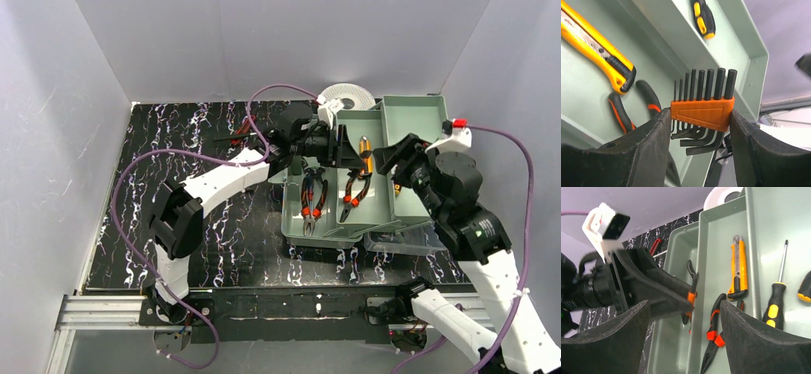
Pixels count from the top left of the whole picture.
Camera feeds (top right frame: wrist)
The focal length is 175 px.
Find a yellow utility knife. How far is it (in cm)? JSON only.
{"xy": [587, 46], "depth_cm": 18.3}
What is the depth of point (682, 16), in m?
0.176
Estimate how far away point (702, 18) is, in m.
0.238
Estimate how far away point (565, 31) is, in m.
0.171
